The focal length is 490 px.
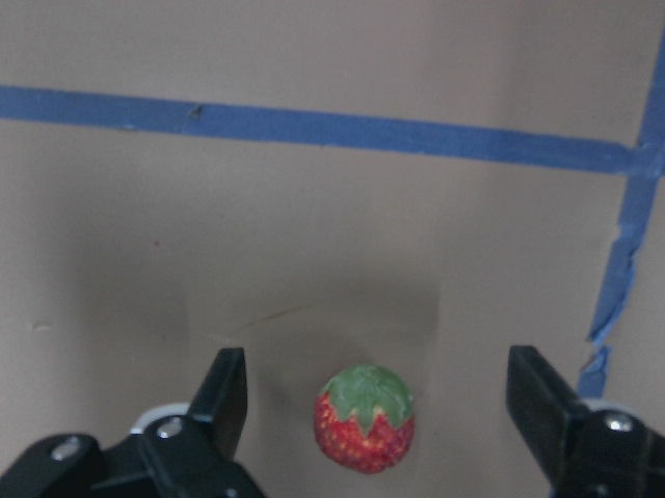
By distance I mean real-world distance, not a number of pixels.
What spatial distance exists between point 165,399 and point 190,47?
116 millimetres

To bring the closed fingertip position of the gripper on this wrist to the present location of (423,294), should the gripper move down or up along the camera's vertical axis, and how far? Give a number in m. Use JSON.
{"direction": "up", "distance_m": 0.023}

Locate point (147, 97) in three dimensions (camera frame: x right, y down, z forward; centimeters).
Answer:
(-5.7, -4.5, 14.3)

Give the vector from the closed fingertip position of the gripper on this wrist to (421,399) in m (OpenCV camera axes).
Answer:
(0.017, 0.014, 0.010)

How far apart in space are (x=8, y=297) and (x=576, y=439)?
0.17 metres

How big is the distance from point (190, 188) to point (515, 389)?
11.3cm

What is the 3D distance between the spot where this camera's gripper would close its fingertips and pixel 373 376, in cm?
0.4

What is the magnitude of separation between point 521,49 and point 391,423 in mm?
117

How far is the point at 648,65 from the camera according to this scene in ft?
0.47

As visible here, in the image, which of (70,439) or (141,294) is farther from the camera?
(141,294)

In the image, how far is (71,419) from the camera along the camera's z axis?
0.17 meters

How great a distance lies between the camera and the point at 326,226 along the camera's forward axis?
153 mm

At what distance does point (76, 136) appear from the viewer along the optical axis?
146 millimetres

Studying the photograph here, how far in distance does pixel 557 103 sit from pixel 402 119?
0.152ft

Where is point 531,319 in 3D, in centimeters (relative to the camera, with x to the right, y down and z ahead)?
(6.3, 2.4, 16.2)

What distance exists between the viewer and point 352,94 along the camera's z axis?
0.471ft

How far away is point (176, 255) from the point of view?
0.15 metres

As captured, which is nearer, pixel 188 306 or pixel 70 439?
pixel 70 439

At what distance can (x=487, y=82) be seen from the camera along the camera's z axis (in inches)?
5.63

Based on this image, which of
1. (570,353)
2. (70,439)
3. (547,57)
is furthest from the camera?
(570,353)

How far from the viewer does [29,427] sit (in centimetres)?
17.0

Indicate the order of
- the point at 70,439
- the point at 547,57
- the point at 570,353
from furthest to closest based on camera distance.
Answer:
the point at 570,353, the point at 547,57, the point at 70,439

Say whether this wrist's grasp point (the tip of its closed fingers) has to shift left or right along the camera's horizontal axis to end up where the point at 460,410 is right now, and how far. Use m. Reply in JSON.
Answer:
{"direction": "right", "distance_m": 0.031}

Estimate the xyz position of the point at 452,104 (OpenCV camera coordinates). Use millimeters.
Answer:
(33, -43, 144)

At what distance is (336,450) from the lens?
0.14 m

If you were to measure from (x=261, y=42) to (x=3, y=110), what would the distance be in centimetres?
8.0

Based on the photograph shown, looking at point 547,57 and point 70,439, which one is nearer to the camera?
point 70,439
